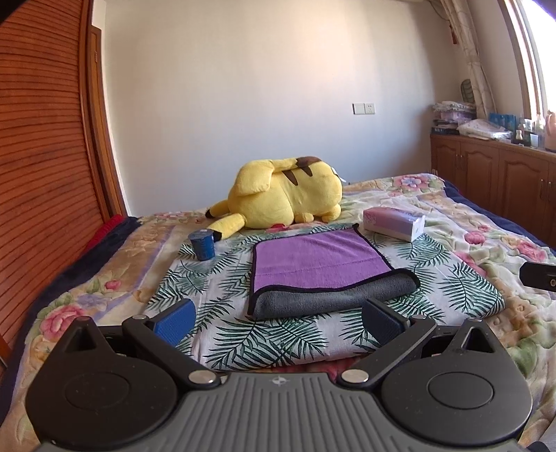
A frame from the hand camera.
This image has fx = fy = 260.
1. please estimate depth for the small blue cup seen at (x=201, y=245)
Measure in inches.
24.3
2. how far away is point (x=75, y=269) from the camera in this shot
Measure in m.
0.561
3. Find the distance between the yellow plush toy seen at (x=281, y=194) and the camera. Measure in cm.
81.6
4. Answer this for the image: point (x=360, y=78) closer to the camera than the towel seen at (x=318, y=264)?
no
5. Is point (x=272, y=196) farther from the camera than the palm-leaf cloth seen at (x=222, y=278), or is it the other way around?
point (x=272, y=196)
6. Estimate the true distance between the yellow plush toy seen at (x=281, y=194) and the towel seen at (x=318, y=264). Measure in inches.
13.5
